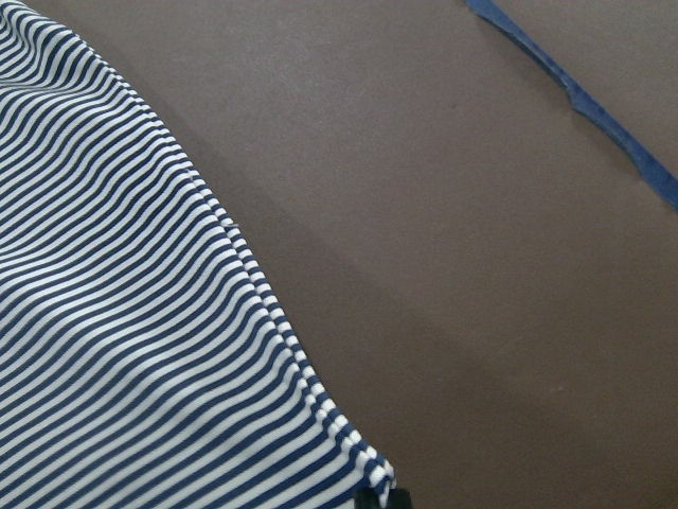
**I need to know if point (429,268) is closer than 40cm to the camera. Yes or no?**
Yes.

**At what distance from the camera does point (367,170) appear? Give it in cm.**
22.6cm.

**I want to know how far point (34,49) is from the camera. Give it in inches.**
9.5in.

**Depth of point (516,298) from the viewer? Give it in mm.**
204mm.

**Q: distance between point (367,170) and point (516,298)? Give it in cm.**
8.6cm.

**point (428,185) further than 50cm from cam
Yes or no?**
No.

